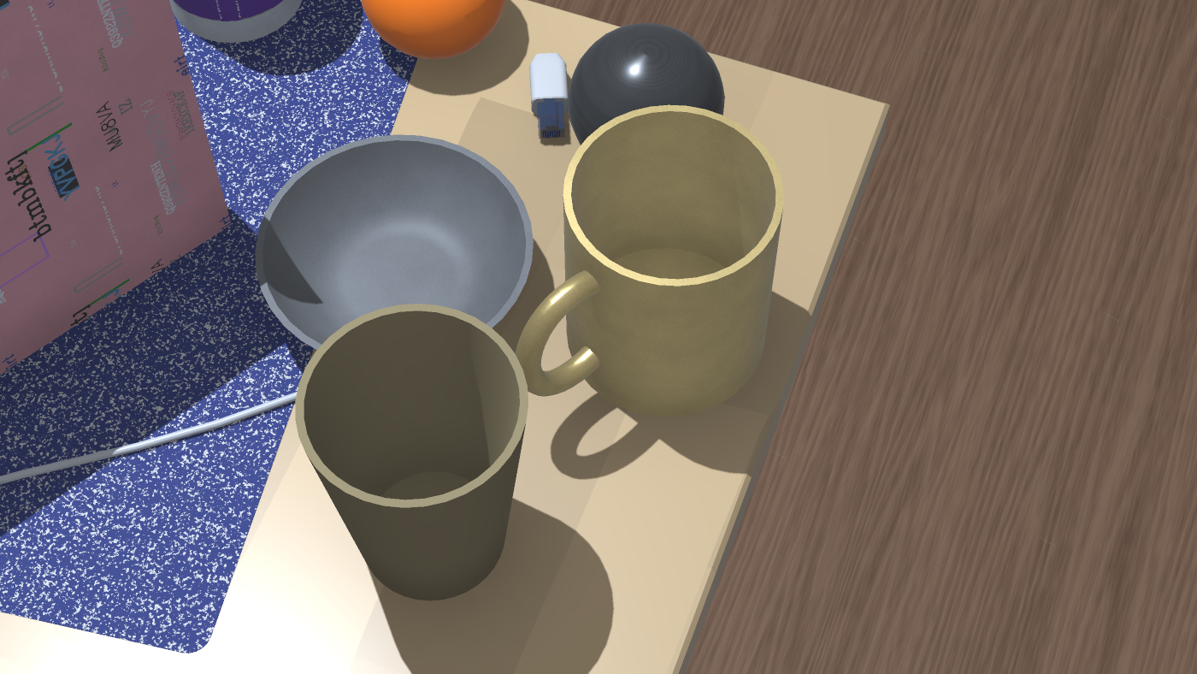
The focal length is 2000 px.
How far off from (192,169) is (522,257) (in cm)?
13.9

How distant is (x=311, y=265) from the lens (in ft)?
2.747

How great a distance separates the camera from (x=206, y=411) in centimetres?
81.2

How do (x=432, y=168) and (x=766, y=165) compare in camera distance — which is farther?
(x=432, y=168)

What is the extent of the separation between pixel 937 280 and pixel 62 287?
4.221ft

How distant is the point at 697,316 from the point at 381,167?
0.177 meters

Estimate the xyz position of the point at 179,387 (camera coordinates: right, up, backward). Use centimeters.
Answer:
(-17.1, -2.0, -81.8)

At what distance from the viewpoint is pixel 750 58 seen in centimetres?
211.4

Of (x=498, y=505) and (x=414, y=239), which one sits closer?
(x=498, y=505)

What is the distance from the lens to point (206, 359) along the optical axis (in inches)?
32.45

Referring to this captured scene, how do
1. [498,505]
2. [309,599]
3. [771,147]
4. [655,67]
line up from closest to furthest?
[498,505] < [309,599] < [655,67] < [771,147]

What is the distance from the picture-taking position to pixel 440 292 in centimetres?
83.7

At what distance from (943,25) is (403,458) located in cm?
147.7

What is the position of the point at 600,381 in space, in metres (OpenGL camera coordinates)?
(0.001, -0.018, -0.807)

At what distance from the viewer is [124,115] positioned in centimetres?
76.1

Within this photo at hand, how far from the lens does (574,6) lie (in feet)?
7.054

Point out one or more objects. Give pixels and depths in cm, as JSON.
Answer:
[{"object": "mug", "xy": [665, 226], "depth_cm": 83.4}, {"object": "cup", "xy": [417, 439], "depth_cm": 77.5}]

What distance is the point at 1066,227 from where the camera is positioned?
6.570 ft
